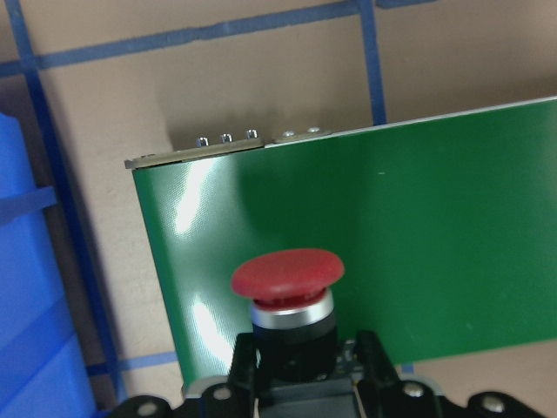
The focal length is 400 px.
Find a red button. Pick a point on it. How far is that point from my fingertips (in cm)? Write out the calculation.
Where the fingertips would meet: at (312, 355), depth ≈ 16.0 cm
Red button: at (291, 274), depth ≈ 13.2 cm
Forward = object depth - fingertip depth = 13.2 - 16.0 = -2.8 cm
Right of the fingertips ≈ -0.9 cm
Down from the fingertips ≈ -3.6 cm
Straight-line distance = sqrt(forward^2 + right^2 + down^2) = sqrt((-2.8)^2 + (-0.9)^2 + (-3.6)^2) = 4.6 cm
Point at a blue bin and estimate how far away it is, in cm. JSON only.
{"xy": [43, 376], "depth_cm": 27.4}
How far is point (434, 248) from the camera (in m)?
0.247
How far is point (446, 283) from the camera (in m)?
0.252
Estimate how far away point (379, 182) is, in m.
0.238
